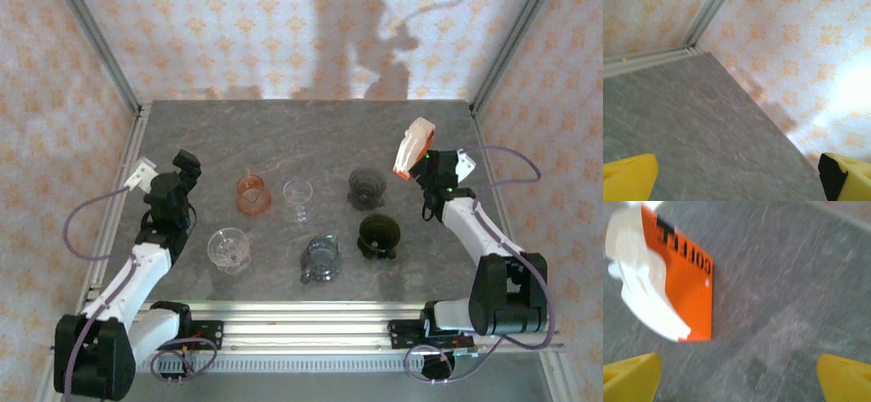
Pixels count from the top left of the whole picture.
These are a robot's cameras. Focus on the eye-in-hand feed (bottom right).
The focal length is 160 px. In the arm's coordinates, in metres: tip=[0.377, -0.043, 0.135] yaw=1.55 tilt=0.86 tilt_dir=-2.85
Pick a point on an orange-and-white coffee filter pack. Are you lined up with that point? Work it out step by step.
Orange-and-white coffee filter pack: at (666, 285)
Where the gripper would land if lowered vertically: (772, 361)
Gap right in the image ≈ -0.088 m
Gap up in the image ≈ 0.073 m
Image right, in the arm's axes = (cos(yaw), sin(yaw)) = (cos(1.55), sin(1.55)) = (0.021, 1.000)
Image up, in the arm's axes = (-sin(yaw), cos(yaw)) = (-1.000, 0.021)
Move = gap right × image right + gap up × image up = -0.088 × (0.021, 1.000) + 0.073 × (-1.000, 0.021) = (-0.075, -0.086) m
Goal = tip + move = (0.377, -0.043) + (-0.075, -0.086) = (0.302, -0.129) m
Length of the move = √((-0.075)² + (-0.086)²) = 0.114 m
Lined up (within 0.02 m)? 0.114 ≥ 0.02, so no
